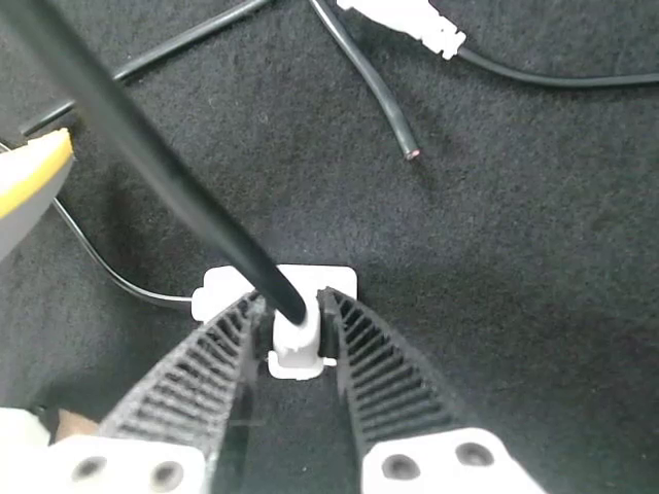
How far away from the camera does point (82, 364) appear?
0.192m

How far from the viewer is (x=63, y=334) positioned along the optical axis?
19.5cm

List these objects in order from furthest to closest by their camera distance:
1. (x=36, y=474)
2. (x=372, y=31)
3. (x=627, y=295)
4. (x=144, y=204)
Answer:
(x=144, y=204) > (x=372, y=31) > (x=627, y=295) > (x=36, y=474)

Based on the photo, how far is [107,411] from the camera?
0.190 metres

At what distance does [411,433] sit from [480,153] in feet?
0.306

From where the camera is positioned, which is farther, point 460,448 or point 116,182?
point 116,182

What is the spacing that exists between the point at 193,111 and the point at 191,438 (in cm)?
12.8

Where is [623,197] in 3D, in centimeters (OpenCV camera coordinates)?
(8.5, -1.2, 13.4)

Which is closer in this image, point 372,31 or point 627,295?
point 627,295

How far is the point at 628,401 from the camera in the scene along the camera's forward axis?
134 mm

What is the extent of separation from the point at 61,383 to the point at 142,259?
6.6cm

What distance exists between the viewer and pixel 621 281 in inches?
5.28

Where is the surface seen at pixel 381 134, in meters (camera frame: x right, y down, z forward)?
(0.019, -0.035, 0.154)

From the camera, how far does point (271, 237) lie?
0.545 ft

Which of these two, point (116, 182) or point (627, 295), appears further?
point (116, 182)

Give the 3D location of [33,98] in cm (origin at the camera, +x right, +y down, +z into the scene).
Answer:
(-12.3, -6.0, 19.8)

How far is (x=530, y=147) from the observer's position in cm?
14.1

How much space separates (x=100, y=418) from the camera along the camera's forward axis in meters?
0.191

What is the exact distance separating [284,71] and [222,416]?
121 millimetres

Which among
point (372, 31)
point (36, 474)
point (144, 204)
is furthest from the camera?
point (144, 204)

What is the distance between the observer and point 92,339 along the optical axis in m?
0.191

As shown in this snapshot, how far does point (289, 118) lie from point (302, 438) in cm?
11.2
